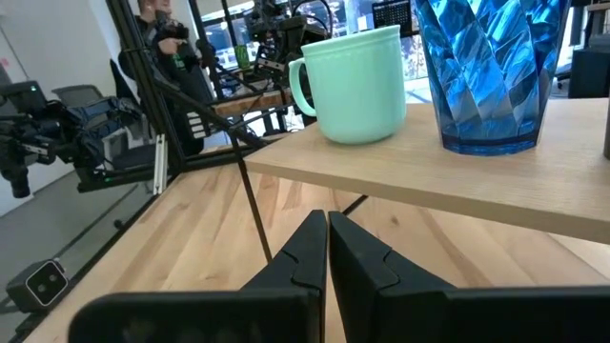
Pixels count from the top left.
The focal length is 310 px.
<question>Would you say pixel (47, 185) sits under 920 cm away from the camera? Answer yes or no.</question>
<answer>Yes</answer>
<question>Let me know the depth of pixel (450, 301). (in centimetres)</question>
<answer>4 cm</answer>
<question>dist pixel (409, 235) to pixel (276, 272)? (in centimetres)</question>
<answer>35 cm</answer>
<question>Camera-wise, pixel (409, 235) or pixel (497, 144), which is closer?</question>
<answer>Pixel (497, 144)</answer>
